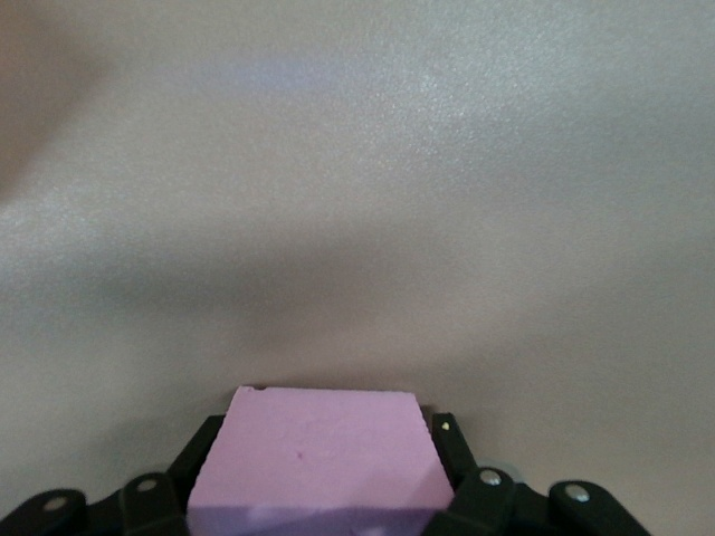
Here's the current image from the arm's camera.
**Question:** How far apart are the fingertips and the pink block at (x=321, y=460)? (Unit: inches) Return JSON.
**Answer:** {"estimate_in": 2.0}

